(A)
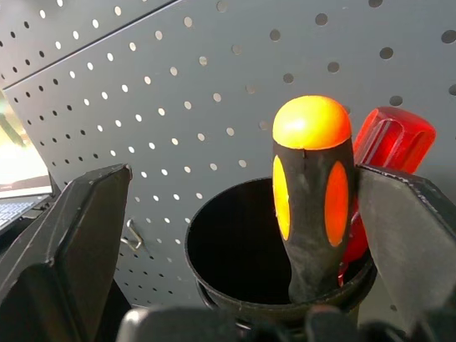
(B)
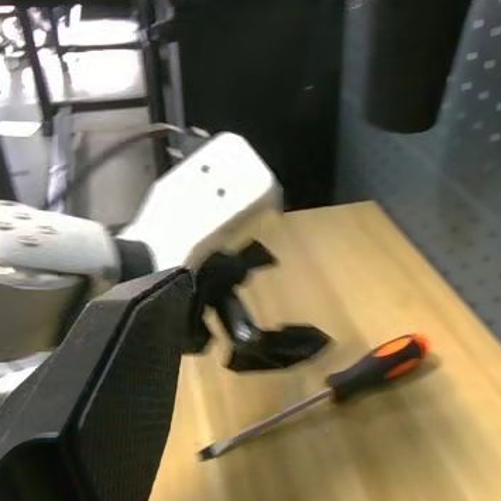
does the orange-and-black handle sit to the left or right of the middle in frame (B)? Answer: right
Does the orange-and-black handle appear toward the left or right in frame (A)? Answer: right
